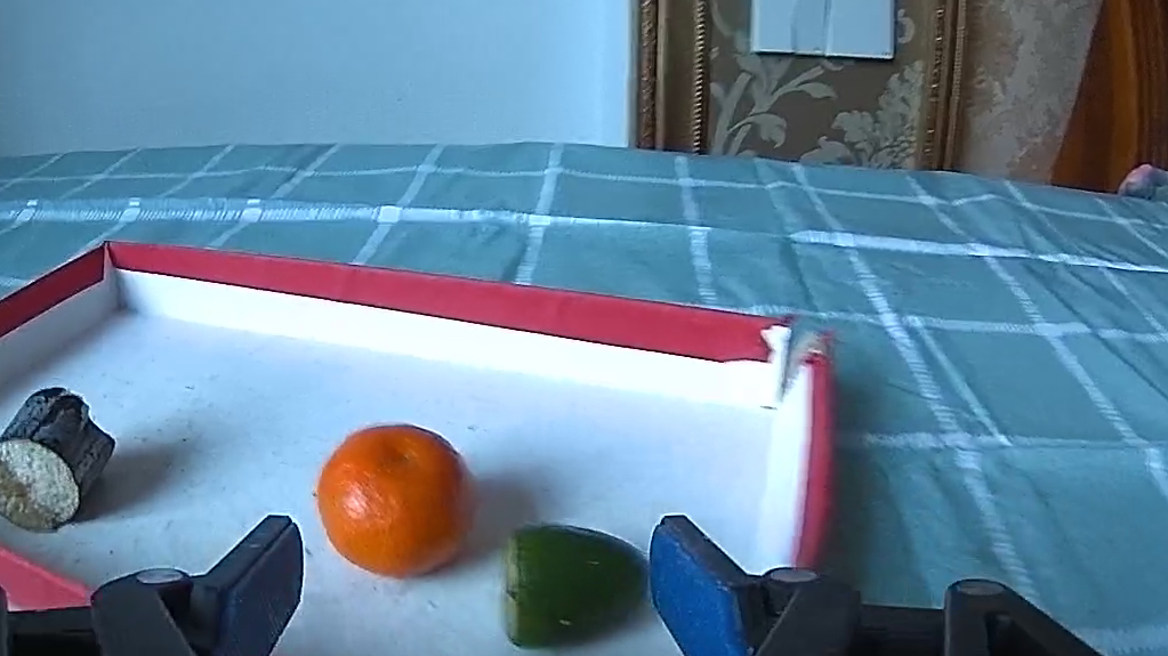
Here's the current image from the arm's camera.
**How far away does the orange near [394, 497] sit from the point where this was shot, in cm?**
22.2 cm

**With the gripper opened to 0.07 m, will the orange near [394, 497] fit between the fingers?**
Yes

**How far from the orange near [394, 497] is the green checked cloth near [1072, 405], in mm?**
289 mm

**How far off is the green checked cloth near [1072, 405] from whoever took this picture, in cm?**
30.2 cm

